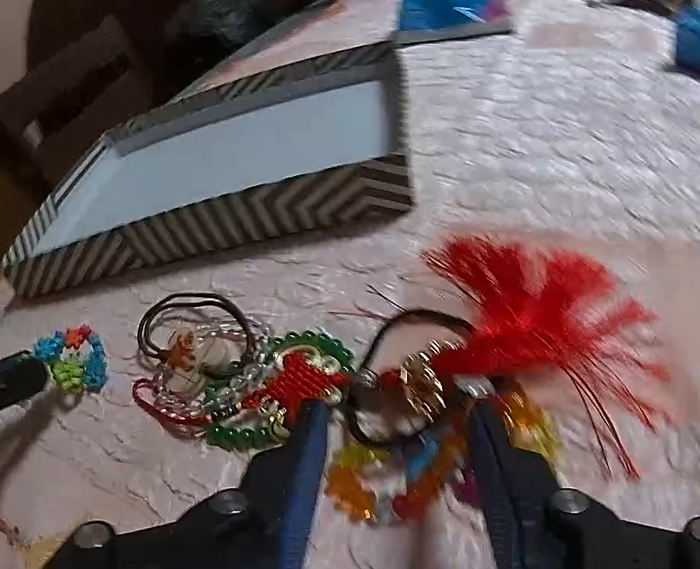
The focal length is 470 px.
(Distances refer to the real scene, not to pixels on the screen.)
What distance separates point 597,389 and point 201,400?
0.159 m

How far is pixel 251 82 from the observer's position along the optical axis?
417 mm

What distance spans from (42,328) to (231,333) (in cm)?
17.5

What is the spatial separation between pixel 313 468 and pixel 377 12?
70.0 cm

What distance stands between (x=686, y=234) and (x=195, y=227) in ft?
0.866

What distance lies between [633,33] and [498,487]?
51.4 centimetres

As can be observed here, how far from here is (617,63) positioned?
0.335 meters

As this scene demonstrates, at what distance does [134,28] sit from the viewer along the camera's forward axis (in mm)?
997

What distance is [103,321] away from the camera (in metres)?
0.266

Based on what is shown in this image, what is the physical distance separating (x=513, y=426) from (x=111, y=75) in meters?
1.051

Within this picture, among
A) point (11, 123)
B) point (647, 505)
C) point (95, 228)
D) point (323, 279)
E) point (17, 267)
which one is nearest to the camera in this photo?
point (647, 505)

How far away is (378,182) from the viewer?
0.238m

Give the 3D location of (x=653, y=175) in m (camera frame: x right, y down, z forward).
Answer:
(0.170, -0.063, 0.221)

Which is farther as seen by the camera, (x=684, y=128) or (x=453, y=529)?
(x=684, y=128)

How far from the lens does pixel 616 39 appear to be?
380mm

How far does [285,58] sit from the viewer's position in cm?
56.0

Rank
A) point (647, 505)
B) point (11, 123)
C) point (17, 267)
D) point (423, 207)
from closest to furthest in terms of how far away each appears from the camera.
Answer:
1. point (647, 505)
2. point (423, 207)
3. point (17, 267)
4. point (11, 123)

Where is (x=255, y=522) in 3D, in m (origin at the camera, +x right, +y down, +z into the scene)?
(-0.018, 0.043, 0.077)

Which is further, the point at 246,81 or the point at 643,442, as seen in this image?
the point at 246,81

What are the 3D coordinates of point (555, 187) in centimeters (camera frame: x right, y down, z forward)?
(11.1, -5.4, 23.5)

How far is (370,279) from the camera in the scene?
0.223m

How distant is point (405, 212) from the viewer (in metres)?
0.252

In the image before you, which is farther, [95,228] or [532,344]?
[95,228]
